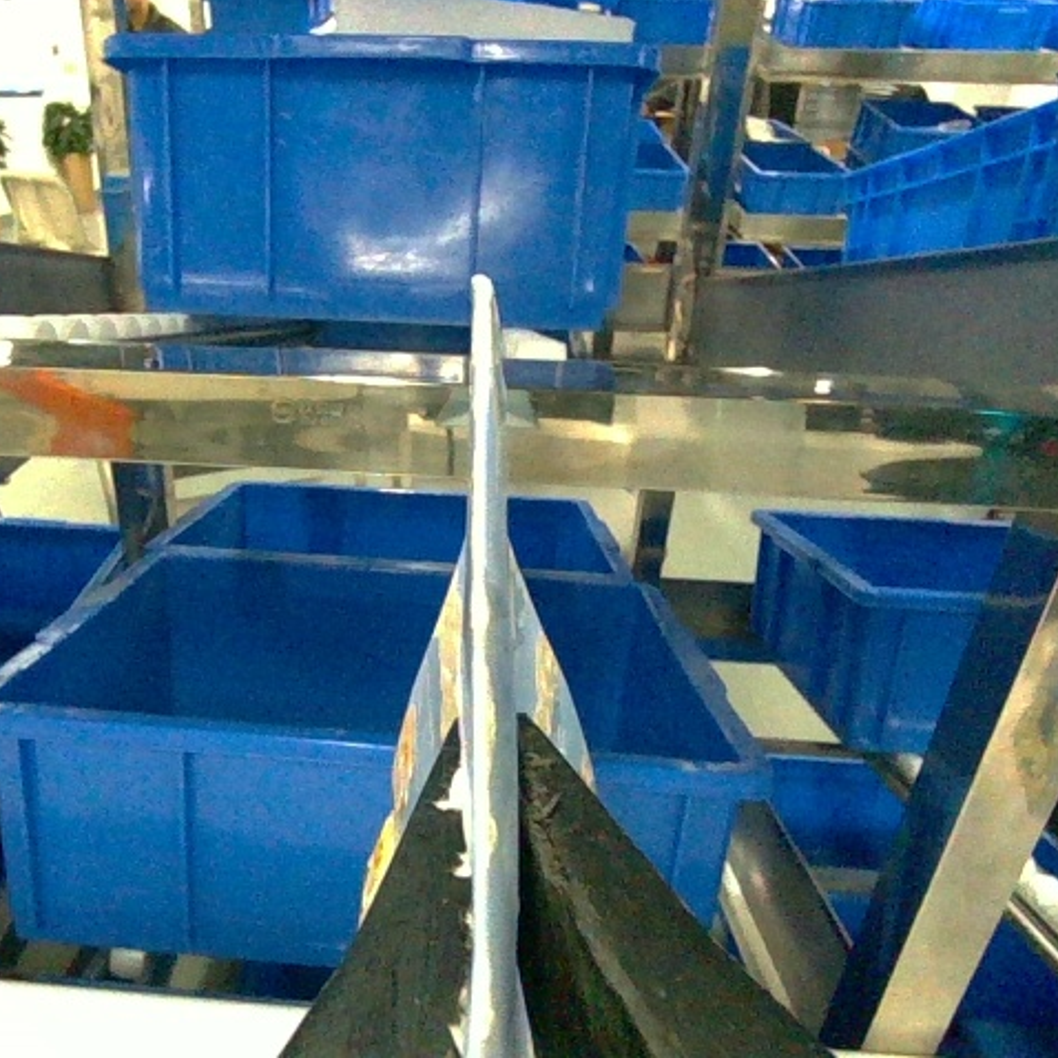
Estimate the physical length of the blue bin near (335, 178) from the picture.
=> In real life, the blue bin near (335, 178) is about 33.0 cm long.
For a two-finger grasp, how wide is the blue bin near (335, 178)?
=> Measured across, the blue bin near (335, 178) comes to 17.1 cm.
